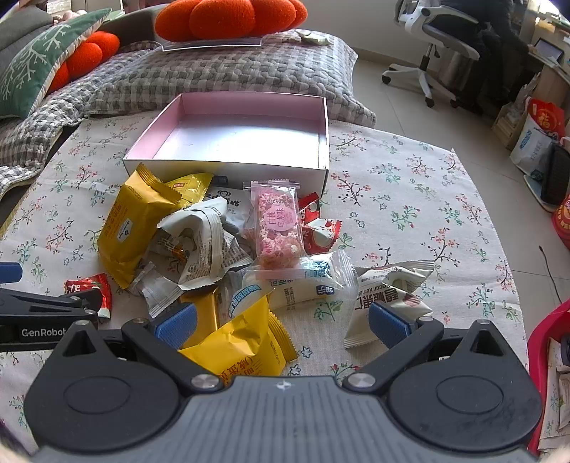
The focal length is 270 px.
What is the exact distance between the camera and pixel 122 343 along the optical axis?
0.074m

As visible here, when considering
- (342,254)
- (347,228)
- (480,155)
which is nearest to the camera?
(342,254)

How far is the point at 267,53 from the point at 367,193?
0.375 metres

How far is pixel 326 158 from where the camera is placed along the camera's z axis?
0.925ft

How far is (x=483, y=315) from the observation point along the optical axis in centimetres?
23.2

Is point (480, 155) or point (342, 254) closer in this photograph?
point (342, 254)

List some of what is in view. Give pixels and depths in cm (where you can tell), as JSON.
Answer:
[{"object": "red bin", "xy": [545, 342]}, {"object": "office chair", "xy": [438, 46]}, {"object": "crumpled yellow packet", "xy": [238, 338], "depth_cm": 16.0}, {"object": "white packet", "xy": [385, 303]}, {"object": "pink bar", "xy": [280, 224], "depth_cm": 22.3}, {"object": "floral cloth", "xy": [409, 199], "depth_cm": 32.7}]

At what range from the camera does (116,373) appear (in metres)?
0.052

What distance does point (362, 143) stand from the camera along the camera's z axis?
39.4 cm

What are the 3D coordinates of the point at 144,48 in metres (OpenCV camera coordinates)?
(-0.443, -0.621, 0.592)

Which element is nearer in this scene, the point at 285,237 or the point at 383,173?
the point at 285,237

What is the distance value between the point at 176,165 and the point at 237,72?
0.841ft

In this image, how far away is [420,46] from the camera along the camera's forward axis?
5.048ft

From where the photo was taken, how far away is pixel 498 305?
24.0cm

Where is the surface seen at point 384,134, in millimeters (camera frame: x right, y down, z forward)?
(180, -192, 417)

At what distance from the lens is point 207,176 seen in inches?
11.14

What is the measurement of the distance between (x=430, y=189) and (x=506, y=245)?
2.503 feet

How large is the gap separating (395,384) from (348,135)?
0.414 meters
